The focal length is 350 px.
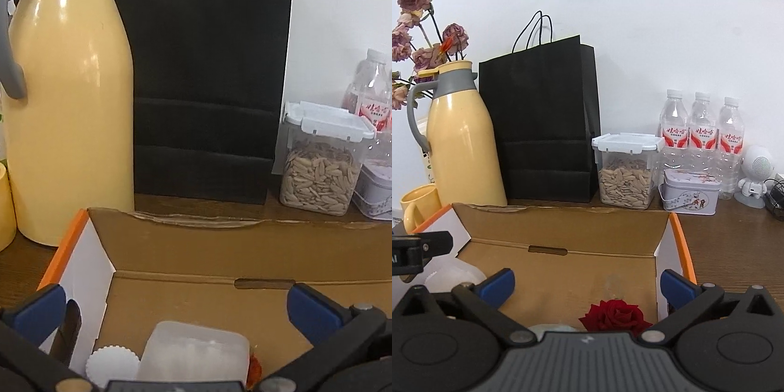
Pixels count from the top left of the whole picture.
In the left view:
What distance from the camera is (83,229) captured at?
10.19 inches

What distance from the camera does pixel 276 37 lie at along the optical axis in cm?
36.6

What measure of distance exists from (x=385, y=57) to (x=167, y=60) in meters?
0.331

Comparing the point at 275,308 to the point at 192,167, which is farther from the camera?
the point at 192,167

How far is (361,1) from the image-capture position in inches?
17.04

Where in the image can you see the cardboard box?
[254,247]

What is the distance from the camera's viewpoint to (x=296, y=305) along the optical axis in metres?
0.130

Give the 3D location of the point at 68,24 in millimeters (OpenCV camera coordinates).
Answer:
(-107, -148, 259)

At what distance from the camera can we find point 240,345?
20.2 centimetres

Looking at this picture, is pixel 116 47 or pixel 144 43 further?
pixel 144 43

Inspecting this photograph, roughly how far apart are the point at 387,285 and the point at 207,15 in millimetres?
358

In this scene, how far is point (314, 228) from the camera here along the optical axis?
0.946ft

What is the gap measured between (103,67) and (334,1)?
37.6 cm

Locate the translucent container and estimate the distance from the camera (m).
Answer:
[195,354], 0.191 m

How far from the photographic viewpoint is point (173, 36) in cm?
38.5

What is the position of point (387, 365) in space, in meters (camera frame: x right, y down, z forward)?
(0.042, 0.037, 0.061)

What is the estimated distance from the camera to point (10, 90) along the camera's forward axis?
250mm

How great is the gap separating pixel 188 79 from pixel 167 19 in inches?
3.11

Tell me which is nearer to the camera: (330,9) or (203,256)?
(203,256)
